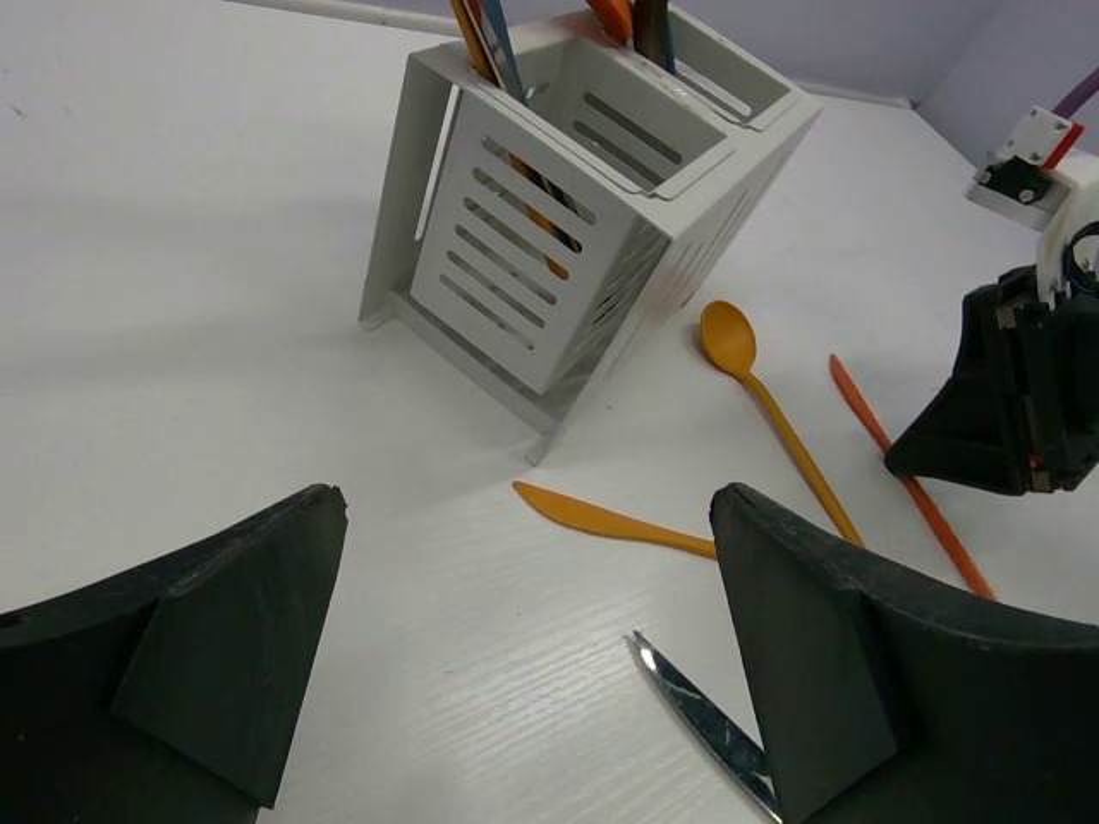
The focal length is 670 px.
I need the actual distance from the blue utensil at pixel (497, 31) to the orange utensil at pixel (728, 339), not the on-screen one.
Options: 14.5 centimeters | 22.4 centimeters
22.4 centimeters
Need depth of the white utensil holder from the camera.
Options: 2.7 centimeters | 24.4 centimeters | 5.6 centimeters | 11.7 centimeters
24.4 centimeters
